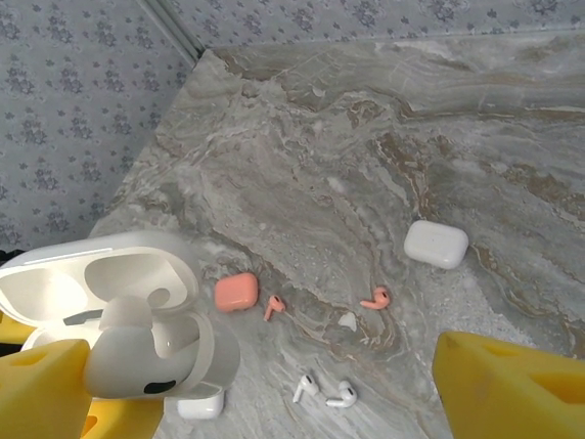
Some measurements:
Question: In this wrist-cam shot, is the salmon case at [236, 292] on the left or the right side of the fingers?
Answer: left

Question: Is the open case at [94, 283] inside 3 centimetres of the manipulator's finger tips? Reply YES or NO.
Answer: NO

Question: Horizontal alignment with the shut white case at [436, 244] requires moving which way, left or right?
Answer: right

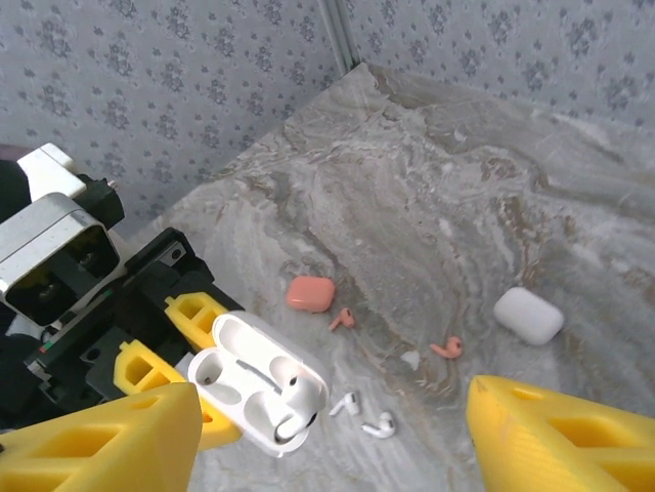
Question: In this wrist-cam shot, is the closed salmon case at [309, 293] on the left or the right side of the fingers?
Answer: left

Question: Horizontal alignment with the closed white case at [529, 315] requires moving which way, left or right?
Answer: right

